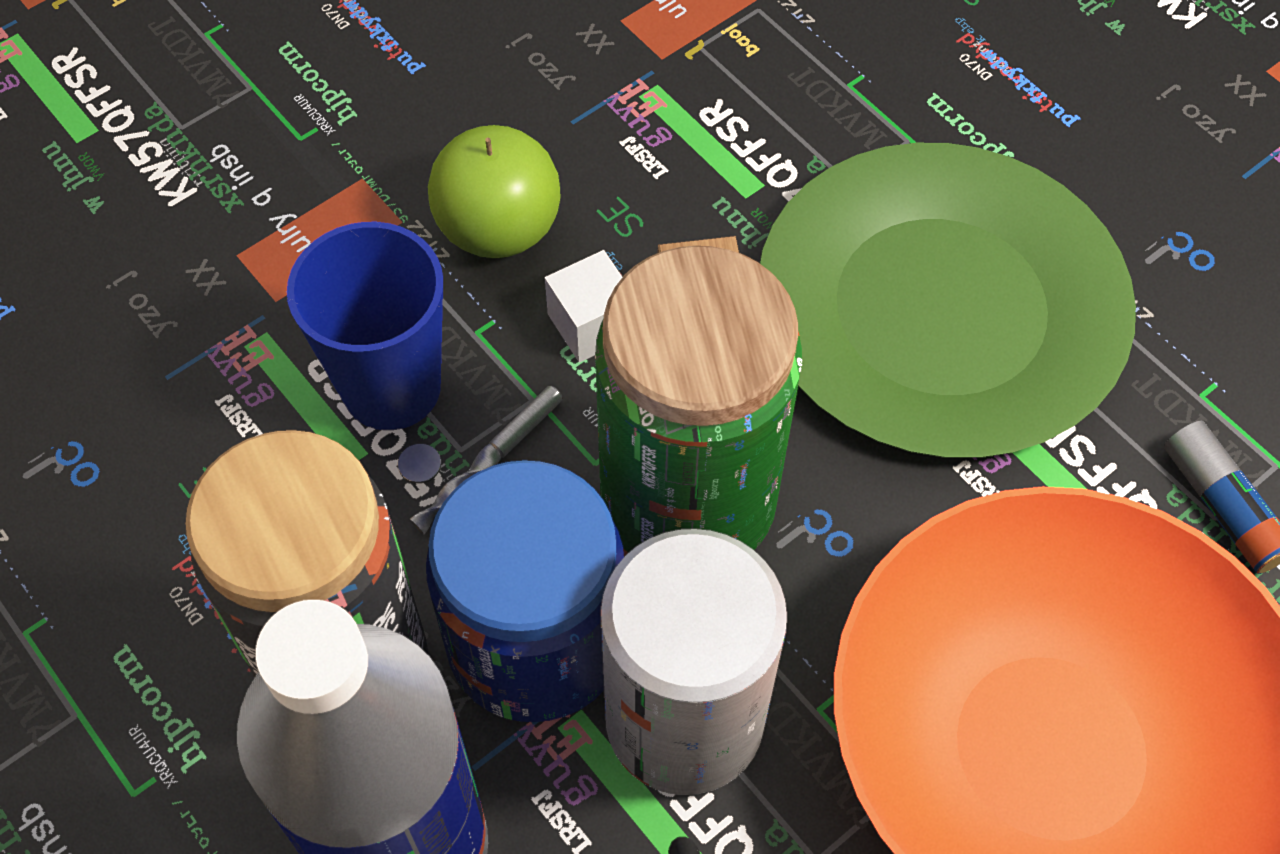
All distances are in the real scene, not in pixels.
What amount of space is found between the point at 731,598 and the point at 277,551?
15.9cm

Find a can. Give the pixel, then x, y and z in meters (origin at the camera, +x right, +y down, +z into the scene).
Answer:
(690, 658), at (0.018, 0.081, 0.564)

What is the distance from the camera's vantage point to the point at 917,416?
0.738 meters

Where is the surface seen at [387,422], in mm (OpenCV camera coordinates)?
(-115, -2, 737)

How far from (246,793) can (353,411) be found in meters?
0.176

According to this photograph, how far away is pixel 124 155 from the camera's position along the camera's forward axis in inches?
32.37

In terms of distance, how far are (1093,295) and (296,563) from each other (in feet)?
1.356

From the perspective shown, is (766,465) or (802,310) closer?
(766,465)

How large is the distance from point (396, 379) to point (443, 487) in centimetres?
5.7

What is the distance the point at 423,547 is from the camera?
0.717 metres

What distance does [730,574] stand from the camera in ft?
1.900

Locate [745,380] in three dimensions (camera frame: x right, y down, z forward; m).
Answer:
(0.038, -0.017, 0.588)

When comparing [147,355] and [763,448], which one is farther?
[147,355]

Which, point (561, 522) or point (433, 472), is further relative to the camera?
point (433, 472)

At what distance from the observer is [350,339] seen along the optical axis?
74.5 centimetres

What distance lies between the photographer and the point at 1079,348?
756 millimetres

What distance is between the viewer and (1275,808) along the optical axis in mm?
629

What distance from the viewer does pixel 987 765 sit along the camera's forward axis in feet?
2.187
